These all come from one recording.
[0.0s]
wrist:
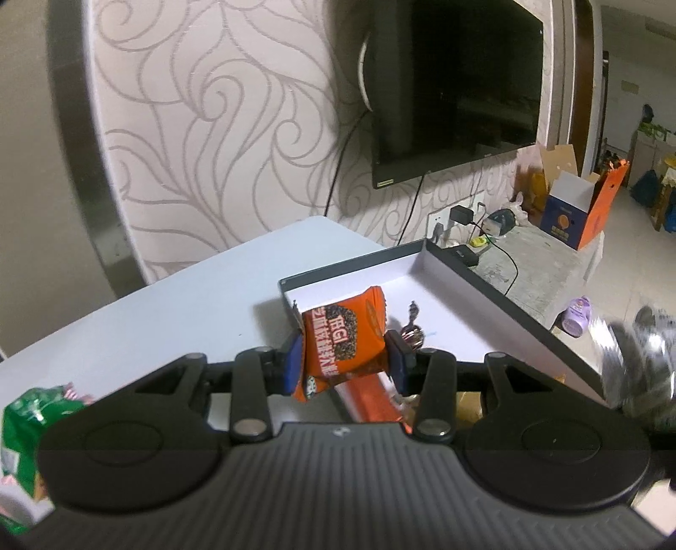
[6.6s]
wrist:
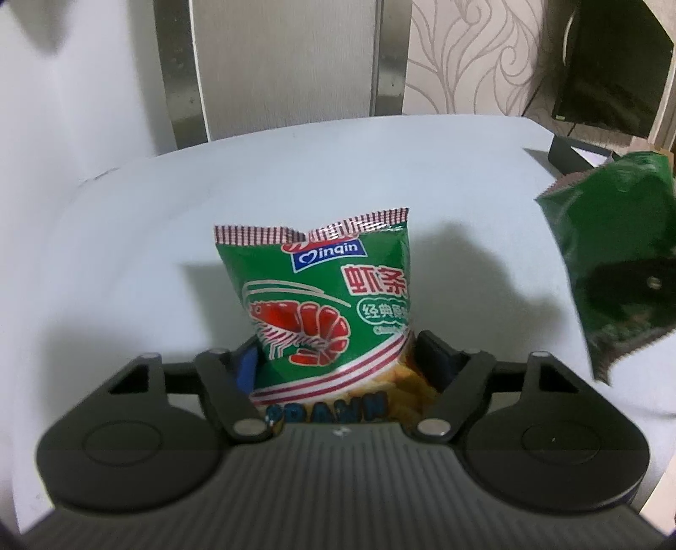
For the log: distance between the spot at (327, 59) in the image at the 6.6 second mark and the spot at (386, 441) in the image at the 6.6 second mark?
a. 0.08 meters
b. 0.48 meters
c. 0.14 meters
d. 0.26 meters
b

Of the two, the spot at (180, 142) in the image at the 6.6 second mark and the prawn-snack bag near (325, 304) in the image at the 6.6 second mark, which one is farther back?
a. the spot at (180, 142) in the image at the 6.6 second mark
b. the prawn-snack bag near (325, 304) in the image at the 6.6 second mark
a

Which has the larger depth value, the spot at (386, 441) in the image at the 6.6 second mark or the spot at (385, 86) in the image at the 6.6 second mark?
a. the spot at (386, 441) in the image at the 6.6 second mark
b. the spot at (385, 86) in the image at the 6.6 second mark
b

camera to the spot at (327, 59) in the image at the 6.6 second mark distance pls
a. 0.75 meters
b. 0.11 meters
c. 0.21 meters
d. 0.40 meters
d

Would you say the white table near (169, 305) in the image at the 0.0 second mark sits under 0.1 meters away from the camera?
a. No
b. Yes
a

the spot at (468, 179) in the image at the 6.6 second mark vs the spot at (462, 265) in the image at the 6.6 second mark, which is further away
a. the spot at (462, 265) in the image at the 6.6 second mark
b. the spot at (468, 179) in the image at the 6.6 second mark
b

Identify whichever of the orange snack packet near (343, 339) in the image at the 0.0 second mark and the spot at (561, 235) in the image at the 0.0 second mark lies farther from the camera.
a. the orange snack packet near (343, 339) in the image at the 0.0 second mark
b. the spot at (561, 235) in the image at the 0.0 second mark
b

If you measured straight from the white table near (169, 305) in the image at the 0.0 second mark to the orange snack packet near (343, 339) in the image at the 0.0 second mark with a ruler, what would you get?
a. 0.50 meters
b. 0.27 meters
b

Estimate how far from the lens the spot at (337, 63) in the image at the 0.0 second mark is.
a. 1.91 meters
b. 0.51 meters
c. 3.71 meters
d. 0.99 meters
b

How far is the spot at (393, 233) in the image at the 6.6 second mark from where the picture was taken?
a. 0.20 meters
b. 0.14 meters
b

